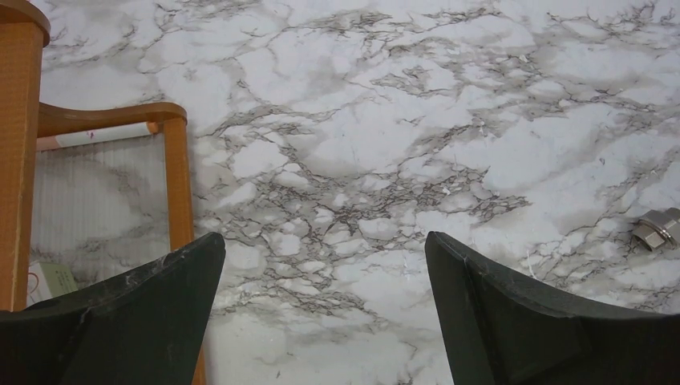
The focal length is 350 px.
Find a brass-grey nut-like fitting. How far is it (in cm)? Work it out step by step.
Location: (657, 230)
Edges: (656, 211), (656, 249)
Span in pixels = 249 - 211 = 38 px
Actual span ~ 3.7 cm
Depth = focal length * actual span / span in pixels = 350 * 3.7 / 38 = 34.1 cm
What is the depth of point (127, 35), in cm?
40.8
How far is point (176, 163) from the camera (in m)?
0.338
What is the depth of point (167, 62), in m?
0.400
